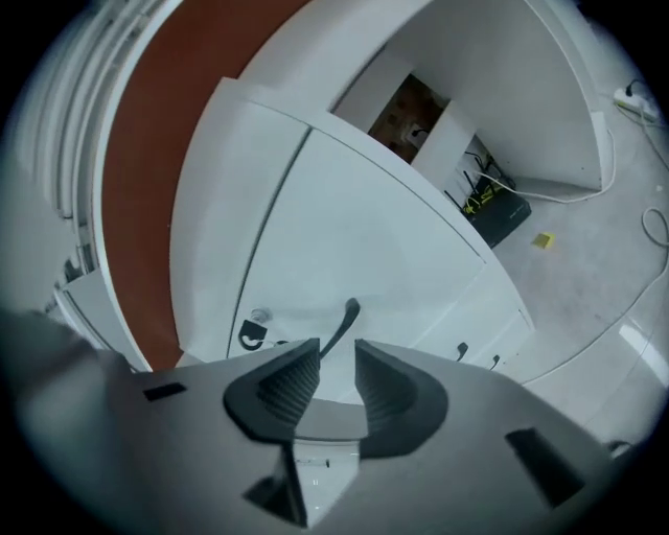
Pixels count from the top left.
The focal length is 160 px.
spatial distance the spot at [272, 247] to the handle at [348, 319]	86 mm.
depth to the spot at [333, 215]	101 mm.
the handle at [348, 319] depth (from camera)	132 mm.
